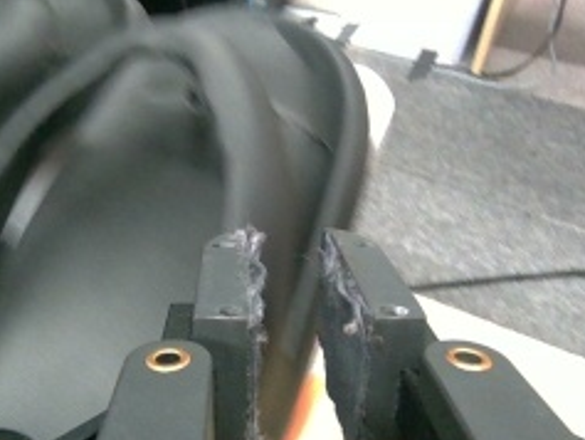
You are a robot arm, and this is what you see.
Q: Find the depth of point column 509, row 23. Use mm.
A: 1652
Q: Find the depth of point column 539, row 349. Use mm.
A: 350
Q: Find the depth of point column 391, row 40. Use mm.
A: 1635
Q: Find the depth of point column 401, row 270. Use mm.
A: 1144
Q: Find the depth of point column 322, row 28. Use mm.
A: 1700
